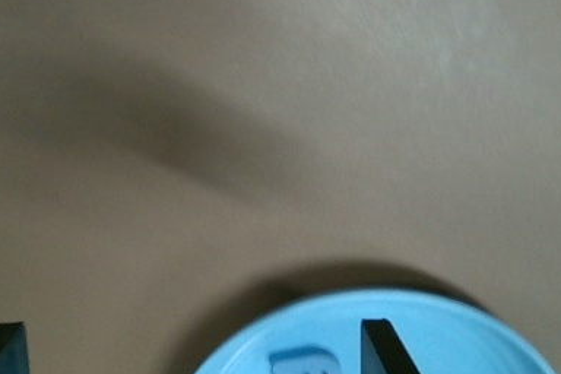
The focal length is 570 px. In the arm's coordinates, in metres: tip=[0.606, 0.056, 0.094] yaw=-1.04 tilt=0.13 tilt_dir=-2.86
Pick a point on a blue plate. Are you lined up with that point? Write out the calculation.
Blue plate: at (463, 355)
Where the gripper would land: (213, 201)
Error right in the picture ≈ 0.119 m
Error up in the picture ≈ -0.077 m
Picture right, in the arm's axes = (cos(yaw), sin(yaw)) = (cos(-1.04), sin(-1.04)) = (0.506, -0.862)
Picture up, in the arm's axes = (-sin(yaw), cos(yaw)) = (0.862, 0.506)
Move = error right × picture right + error up × picture up = 0.119 × (0.506, -0.862) + (-0.077) × (0.862, 0.506) = (-0.006, -0.142) m
New position = tip + move = (0.606, 0.056) + (-0.006, -0.142) = (0.600, -0.086) m
Length of the move = √((-0.006)² + (-0.142)²) = 0.142 m
Lined up (within 0.02 m)? 0.142 ≥ 0.02, so no
